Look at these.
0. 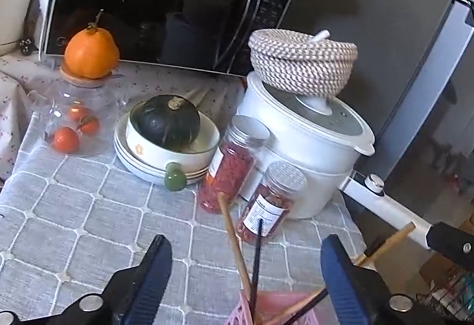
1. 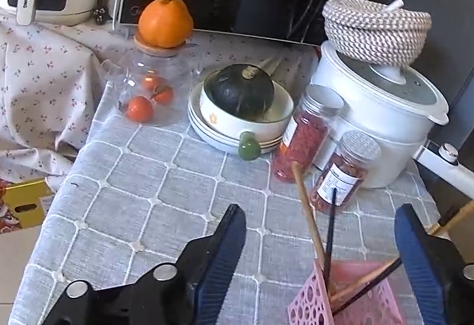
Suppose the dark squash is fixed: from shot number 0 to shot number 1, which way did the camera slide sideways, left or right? left
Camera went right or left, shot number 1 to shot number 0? right
